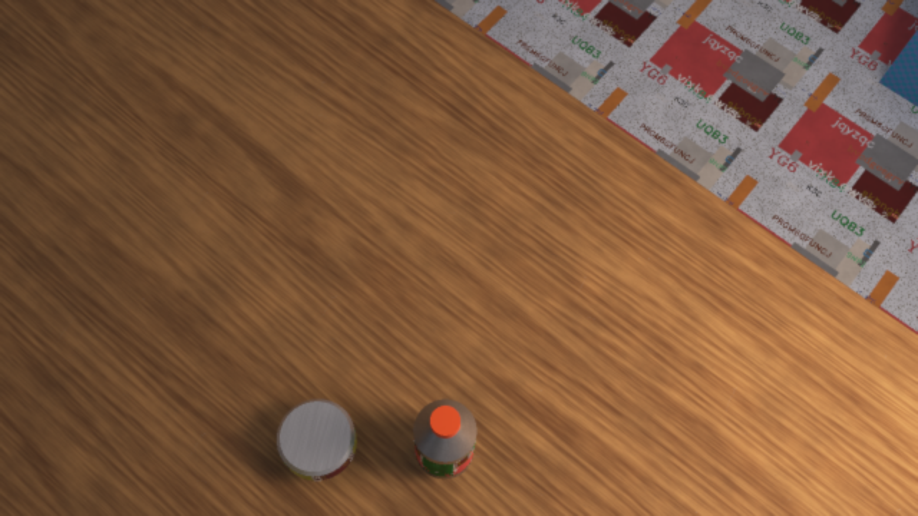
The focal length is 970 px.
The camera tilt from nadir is 23 degrees.
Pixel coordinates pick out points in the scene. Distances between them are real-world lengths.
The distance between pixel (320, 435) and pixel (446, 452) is 16 cm.
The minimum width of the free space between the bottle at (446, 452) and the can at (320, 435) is 7 cm.
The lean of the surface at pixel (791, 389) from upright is 90 degrees.
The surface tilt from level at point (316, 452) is 0 degrees.
